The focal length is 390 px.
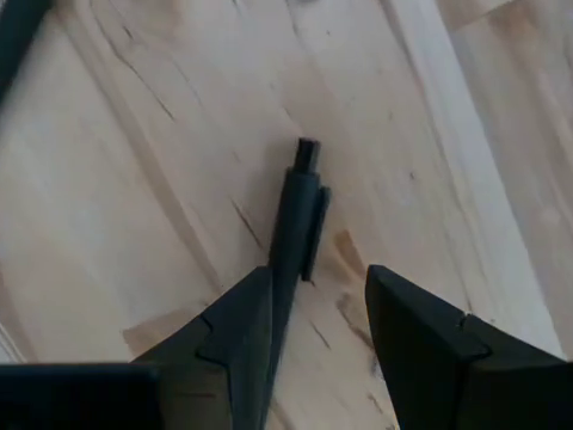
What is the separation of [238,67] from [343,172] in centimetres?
4.2

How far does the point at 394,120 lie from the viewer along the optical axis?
0.350ft

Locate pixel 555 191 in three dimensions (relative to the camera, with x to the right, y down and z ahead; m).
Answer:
(0.074, -0.006, 0.106)

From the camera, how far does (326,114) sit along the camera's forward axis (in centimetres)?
10.9

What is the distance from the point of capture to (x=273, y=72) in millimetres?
108

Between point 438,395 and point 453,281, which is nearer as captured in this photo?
point 438,395

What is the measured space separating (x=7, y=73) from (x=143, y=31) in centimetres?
4.3

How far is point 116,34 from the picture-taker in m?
0.11

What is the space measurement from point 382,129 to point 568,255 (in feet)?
0.21

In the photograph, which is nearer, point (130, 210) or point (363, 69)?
point (363, 69)

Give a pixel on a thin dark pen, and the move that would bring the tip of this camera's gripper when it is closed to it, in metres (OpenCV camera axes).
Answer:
(296, 221), offset (-0.008, -0.017, 0.002)

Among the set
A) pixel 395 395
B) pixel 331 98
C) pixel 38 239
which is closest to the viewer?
pixel 395 395

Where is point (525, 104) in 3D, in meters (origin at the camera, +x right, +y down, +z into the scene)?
(0.062, -0.029, 0.101)

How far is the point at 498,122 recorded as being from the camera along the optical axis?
0.10 meters

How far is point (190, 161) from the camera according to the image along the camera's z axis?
118 mm

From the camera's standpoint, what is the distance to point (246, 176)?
117 mm

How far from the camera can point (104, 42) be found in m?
0.11
